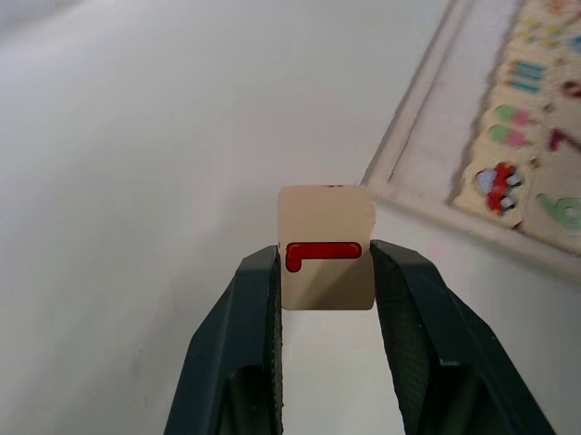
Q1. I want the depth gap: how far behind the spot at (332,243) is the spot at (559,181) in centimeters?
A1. Estimated 6.1 centimeters.

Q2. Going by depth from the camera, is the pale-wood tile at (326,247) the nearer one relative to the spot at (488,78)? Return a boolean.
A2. true

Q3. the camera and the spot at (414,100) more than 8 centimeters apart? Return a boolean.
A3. true

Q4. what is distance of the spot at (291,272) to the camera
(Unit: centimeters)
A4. Roughly 9.9 centimeters.

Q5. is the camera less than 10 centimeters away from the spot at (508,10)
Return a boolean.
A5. false

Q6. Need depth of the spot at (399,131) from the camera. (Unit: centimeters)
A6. Around 18.0 centimeters.

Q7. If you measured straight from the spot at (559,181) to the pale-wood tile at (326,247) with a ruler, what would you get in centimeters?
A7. Looks like 12.9 centimeters.

